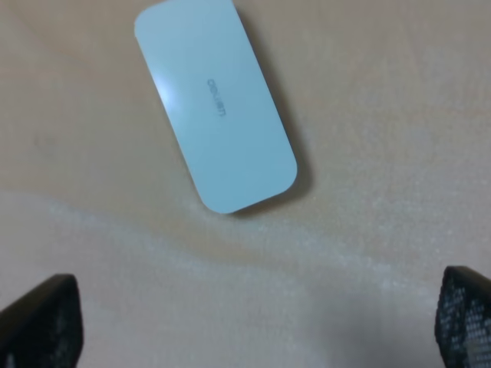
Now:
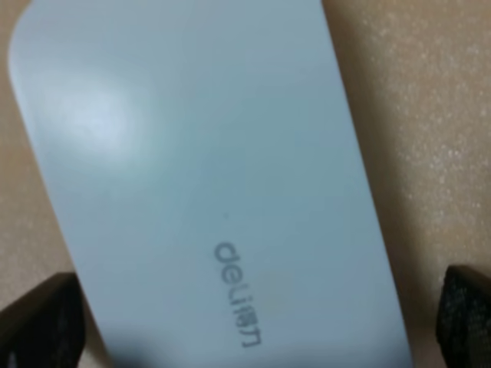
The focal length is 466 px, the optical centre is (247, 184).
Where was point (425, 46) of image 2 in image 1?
[277, 33]
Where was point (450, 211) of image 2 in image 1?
[297, 94]
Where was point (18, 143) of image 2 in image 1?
[126, 80]
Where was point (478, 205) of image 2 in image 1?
[307, 91]
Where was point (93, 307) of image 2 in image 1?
[167, 112]
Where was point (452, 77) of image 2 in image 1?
[289, 43]
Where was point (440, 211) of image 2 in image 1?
[293, 95]
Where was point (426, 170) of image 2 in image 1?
[285, 79]
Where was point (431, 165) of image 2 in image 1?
[287, 77]
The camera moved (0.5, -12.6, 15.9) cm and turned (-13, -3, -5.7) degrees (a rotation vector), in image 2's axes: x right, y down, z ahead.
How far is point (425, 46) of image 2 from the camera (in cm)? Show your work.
Match in image 1: (277, 33)
Lens distortion: small
Corrected for the turn = (277, 33) rotated by (13, 3, 5.7) degrees = (329, -91)
Shift in y = -91 - 46 = -137 px
Pixels from centre = -91 - 184 = -275 px
Depth = (focal length * move down - pixels from centre * move ahead) / shift = (466 * (-12.6) - (-275) * 15.9) / (-137) = (-5871.6 - (-4372.5)) / (-137) = -1499.1 / (-137) = 10.9 cm
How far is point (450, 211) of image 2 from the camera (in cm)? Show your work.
Match in image 1: (297, 94)
Lens distortion: small
Corrected for the turn = (297, 94) rotated by (13, 3, 5.7) degrees = (341, -17)
Shift in y = -17 - 211 = -228 px
Pixels from centre = -17 - 184 = -201 px
Depth = (focal length * move down - pixels from centre * move ahead) / shift = (466 * (-12.6) - (-201) * 15.9) / (-228) = (-5871.6 - (-3195.9)) / (-228) = -2675.7 / (-228) = 11.7 cm
